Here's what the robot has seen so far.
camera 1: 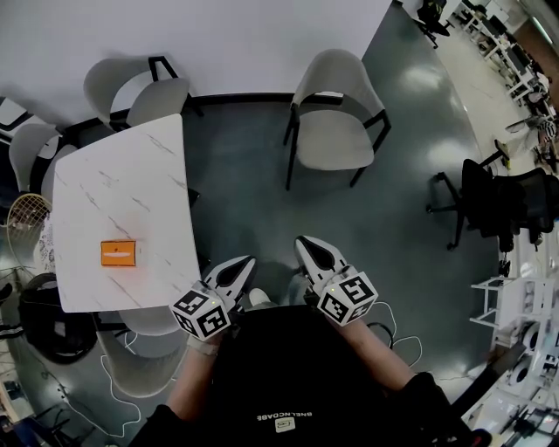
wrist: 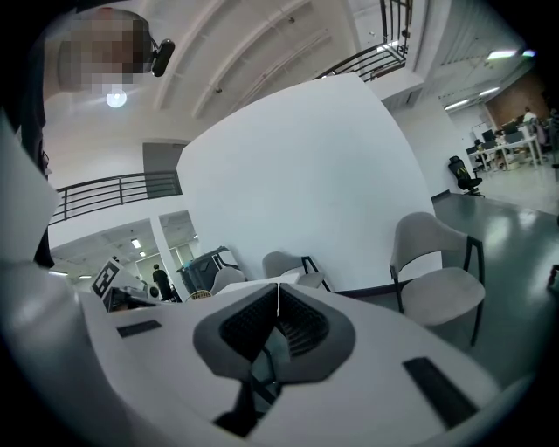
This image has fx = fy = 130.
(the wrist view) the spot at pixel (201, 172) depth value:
2.28 metres
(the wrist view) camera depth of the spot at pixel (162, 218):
2.70 metres
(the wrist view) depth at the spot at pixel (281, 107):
1.17 metres
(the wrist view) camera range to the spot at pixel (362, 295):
1.12 metres
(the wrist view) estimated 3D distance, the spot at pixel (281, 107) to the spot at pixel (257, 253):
1.83 metres
